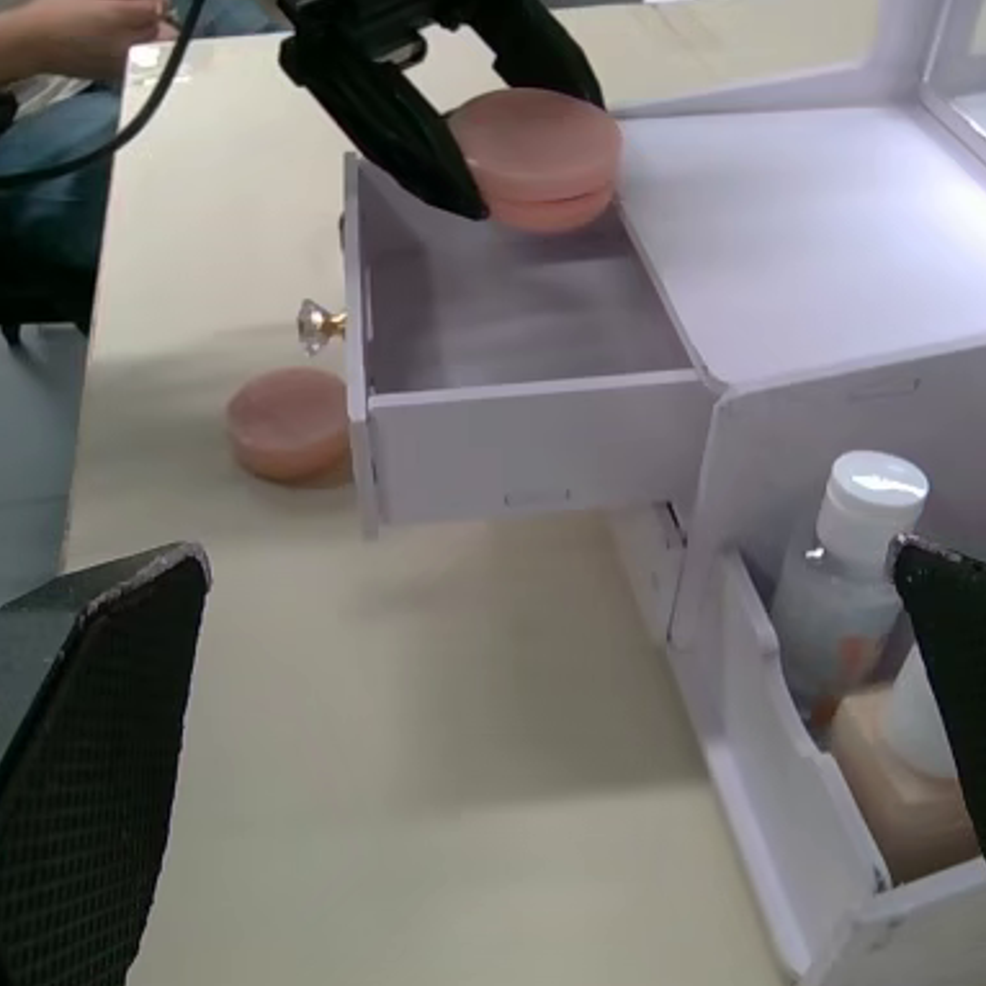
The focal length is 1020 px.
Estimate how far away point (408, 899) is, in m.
0.287
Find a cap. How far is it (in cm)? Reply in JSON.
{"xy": [876, 490], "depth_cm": 23.8}
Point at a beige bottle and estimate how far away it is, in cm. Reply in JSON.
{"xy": [892, 753], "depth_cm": 23.4}
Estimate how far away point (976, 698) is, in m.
0.089
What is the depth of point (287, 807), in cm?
30.8
